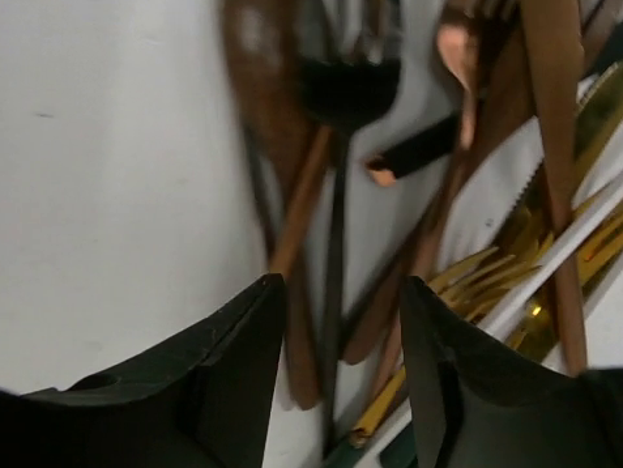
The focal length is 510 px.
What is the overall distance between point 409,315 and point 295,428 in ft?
0.42

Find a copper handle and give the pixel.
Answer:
(303,208)

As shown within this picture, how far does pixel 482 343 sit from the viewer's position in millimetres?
91

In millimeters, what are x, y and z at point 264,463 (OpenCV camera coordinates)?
(-21, 102, 231)

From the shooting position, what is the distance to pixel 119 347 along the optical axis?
202mm

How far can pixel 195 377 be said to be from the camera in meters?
0.08

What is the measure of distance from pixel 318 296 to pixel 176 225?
0.06 meters

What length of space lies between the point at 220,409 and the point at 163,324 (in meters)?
0.12

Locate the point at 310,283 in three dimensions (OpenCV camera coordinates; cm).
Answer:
(0.0, 1.8, 18.7)

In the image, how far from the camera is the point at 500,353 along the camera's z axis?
3.36 inches

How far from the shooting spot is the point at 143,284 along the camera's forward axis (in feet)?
0.62

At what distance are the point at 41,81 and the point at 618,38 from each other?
168 mm

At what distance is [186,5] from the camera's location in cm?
14.7

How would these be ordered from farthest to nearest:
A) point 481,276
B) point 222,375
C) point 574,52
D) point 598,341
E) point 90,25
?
point 598,341 > point 481,276 > point 90,25 > point 574,52 > point 222,375

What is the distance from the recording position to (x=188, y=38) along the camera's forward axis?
5.93 inches

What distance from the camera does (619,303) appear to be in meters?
0.19

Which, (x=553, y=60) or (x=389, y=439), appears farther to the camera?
(x=389, y=439)

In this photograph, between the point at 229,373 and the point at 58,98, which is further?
the point at 58,98
